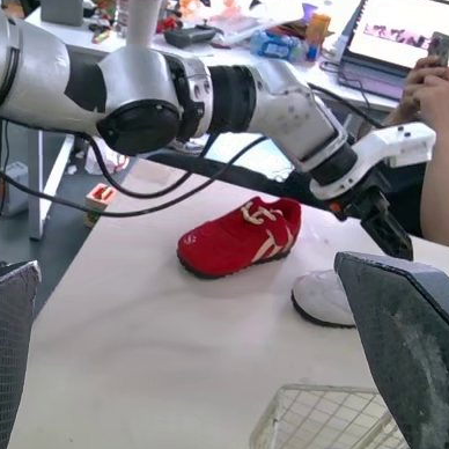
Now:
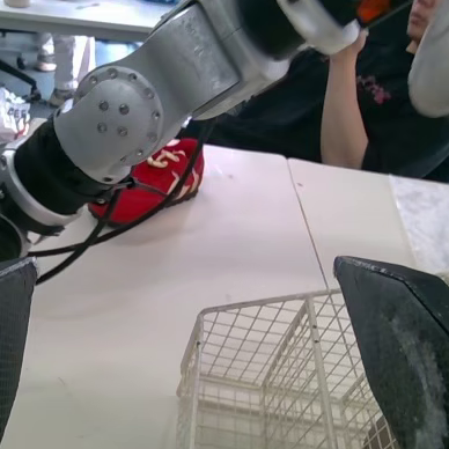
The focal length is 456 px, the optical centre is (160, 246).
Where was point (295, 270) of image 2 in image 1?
hidden
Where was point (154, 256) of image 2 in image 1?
[236, 312]
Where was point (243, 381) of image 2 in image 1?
out of view
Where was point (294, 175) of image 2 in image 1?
hidden
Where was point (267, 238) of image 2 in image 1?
hidden
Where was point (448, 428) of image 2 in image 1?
on the gripper
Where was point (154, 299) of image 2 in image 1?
[230, 357]
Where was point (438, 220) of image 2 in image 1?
out of view
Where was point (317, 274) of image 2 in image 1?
hidden
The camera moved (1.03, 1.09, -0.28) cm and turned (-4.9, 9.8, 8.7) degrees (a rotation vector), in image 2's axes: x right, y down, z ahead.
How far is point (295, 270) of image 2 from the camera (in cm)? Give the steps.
Match in image 1: hidden, so can't triangulate
Depth by eye: about 52.3 cm
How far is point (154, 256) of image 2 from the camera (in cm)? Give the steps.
Match in image 1: (236, 312)
Lens distortion: small
With the camera's turn undone = (236, 312) rotated by (4.9, -9.8, -8.7) degrees = (163, 266)
Disparity in y = 266 - 256 = 10 px
Pixels from centre = 266 - 246 = 20 px
Depth = (focal length * move down - pixels from centre * move ahead) / disparity = (456 * 1.09 - 20 * (-0.28)) / 10 = (497.04 - (-5.6)) / 10 = 502.64 / 10 = 50.3 cm
